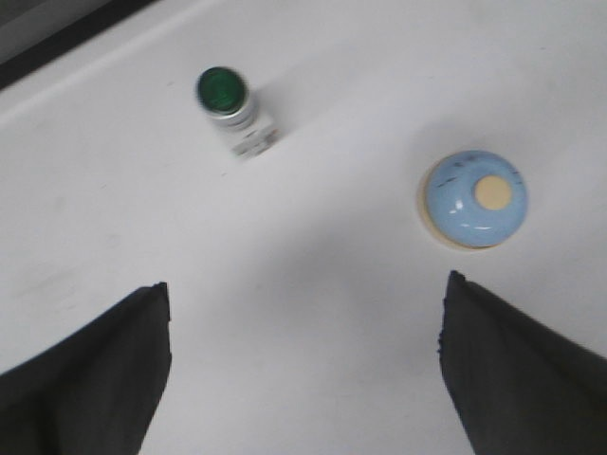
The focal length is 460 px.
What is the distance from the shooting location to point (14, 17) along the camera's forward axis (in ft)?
0.84

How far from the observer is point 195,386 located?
289 mm

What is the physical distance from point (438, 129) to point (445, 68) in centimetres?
4.1

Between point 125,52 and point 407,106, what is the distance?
19.0 cm

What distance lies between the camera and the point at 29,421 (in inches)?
2.38

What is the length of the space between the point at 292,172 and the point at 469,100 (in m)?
0.12

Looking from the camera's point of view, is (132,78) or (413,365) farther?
(132,78)

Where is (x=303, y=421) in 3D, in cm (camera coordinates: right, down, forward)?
(-0.1, 13.1, 28.5)

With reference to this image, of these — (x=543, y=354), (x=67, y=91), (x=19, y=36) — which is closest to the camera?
(x=543, y=354)

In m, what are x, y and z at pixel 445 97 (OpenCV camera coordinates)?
(0.092, -0.071, 0.305)

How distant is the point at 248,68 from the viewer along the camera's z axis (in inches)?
12.15

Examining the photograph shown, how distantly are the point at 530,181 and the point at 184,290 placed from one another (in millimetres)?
231

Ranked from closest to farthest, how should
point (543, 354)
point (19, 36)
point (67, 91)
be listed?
point (543, 354)
point (19, 36)
point (67, 91)

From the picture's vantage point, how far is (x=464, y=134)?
302mm

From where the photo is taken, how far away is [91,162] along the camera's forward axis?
30.6cm

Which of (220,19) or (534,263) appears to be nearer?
(534,263)

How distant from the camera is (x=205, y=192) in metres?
0.30

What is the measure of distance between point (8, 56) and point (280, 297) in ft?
0.76

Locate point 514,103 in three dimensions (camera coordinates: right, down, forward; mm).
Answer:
(136, -66, 303)

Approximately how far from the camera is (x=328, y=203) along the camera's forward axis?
11.81 inches

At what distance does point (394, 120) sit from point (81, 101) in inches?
8.15

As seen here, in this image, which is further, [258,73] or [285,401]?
[258,73]

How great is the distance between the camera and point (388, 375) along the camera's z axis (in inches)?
11.34
